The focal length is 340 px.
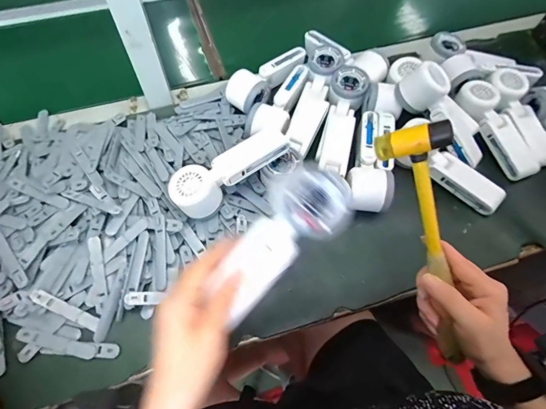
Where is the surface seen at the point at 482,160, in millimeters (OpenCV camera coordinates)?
(321, -67, 536)

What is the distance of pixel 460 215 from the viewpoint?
1.630 ft

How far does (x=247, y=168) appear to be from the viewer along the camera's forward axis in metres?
0.439

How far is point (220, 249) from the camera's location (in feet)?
0.916

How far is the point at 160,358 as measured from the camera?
24.4cm

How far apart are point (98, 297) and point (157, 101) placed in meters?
0.326

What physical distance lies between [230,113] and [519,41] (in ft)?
1.929

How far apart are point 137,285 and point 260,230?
207 mm

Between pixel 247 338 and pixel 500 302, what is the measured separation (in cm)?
26.2

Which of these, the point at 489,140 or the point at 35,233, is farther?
the point at 489,140

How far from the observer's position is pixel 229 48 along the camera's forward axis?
1.795 m

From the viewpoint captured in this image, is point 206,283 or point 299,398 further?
point 299,398

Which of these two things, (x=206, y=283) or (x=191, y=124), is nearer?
(x=206, y=283)

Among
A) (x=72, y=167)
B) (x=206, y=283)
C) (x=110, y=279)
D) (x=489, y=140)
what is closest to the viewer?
(x=206, y=283)

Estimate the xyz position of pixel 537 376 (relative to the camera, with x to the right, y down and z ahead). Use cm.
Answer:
(25.6, 16.7, 33.6)

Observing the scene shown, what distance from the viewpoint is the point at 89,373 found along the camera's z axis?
1.223 feet

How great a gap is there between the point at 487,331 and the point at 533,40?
63.6cm

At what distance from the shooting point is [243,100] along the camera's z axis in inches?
21.36

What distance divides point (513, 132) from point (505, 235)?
167 mm

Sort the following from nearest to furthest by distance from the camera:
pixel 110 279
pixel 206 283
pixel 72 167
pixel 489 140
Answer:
pixel 206 283 < pixel 110 279 < pixel 72 167 < pixel 489 140

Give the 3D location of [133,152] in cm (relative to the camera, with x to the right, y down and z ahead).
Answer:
(-20.6, -7.6, 48.7)

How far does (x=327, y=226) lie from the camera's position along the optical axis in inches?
11.17

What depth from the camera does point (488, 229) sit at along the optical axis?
482 mm
